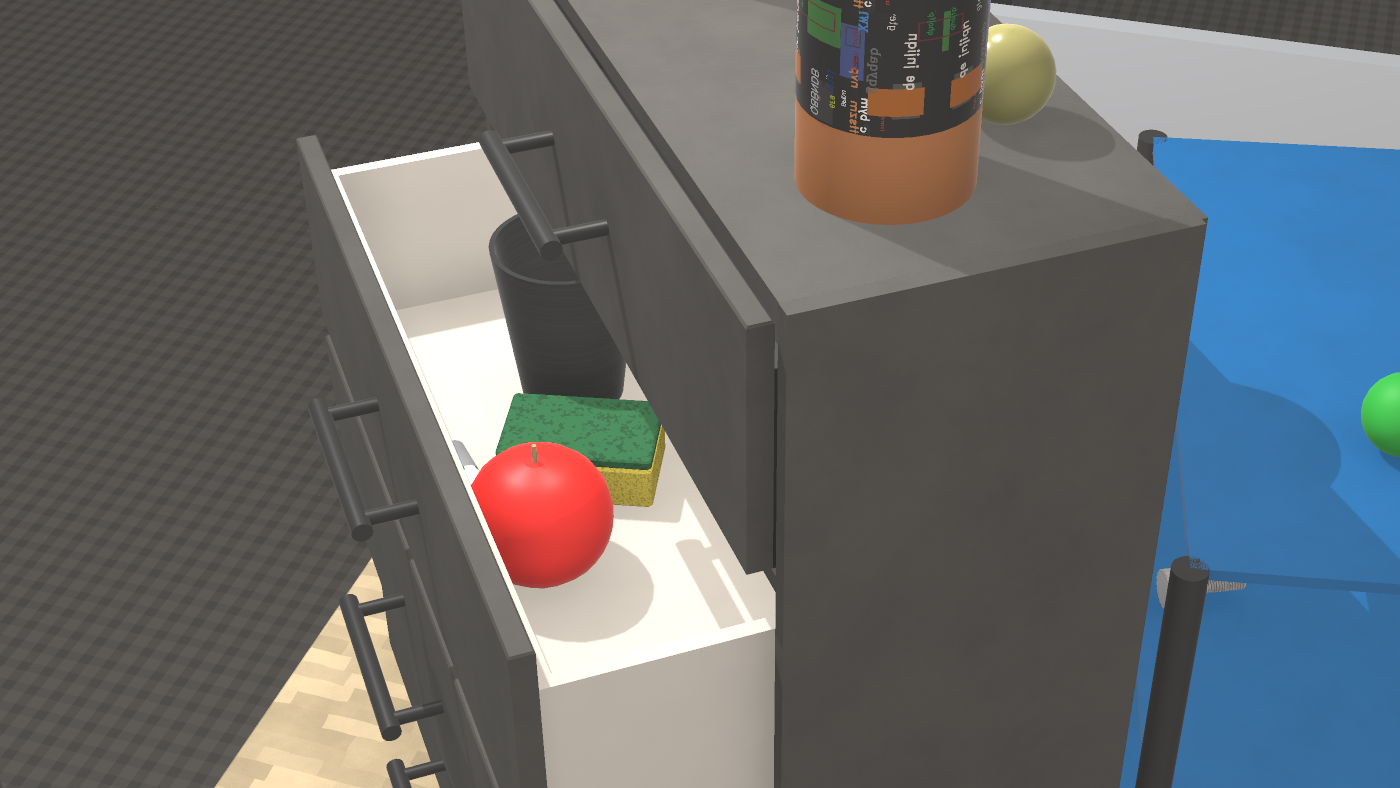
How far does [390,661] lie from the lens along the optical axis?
1.448 meters

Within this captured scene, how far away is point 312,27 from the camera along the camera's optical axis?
3.617 meters

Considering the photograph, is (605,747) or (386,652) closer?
(605,747)

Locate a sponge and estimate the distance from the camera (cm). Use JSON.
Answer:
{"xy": [597, 436], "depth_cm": 111.9}

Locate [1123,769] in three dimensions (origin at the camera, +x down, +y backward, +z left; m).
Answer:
(0.246, -1.348, -0.277)

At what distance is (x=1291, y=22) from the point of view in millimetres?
3576

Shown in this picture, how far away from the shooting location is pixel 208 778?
2.202 metres

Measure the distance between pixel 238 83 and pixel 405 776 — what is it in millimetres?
2402

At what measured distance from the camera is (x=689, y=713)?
0.908 metres

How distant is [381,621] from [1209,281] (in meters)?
0.649

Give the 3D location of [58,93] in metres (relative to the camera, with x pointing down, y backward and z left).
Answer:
(-0.501, -3.436, 1.071)

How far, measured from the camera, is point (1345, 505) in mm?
1003

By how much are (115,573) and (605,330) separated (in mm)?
1492

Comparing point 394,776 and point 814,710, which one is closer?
point 814,710

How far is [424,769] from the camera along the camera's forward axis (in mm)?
1259

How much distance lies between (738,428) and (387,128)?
8.480 feet

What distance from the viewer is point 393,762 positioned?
1.261 meters

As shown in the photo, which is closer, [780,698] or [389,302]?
[780,698]
